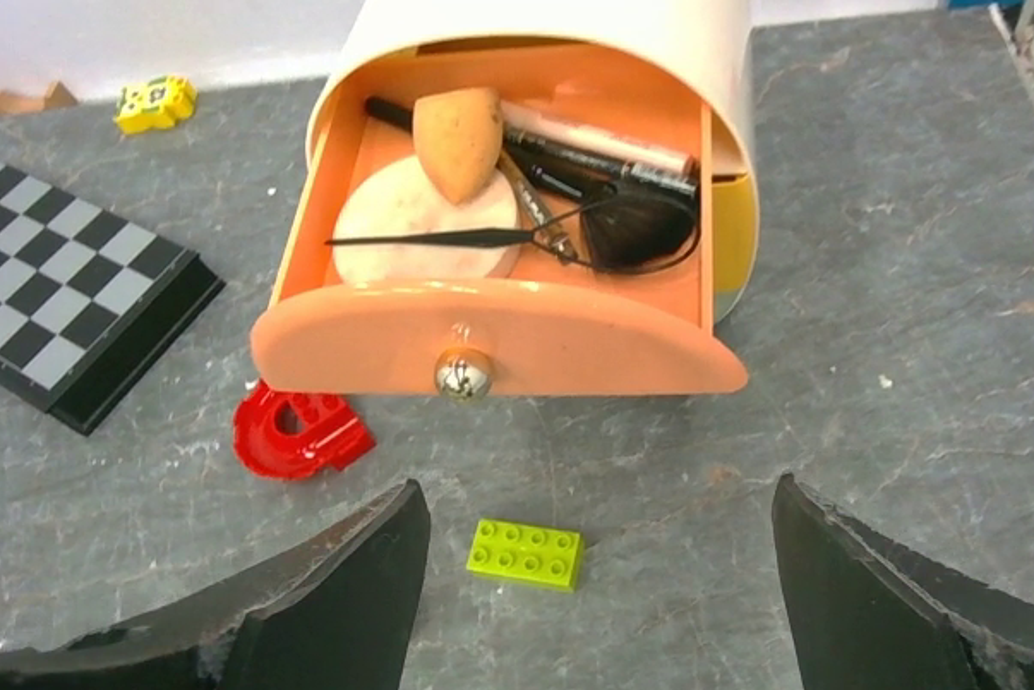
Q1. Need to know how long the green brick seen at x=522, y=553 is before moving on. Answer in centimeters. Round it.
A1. 6

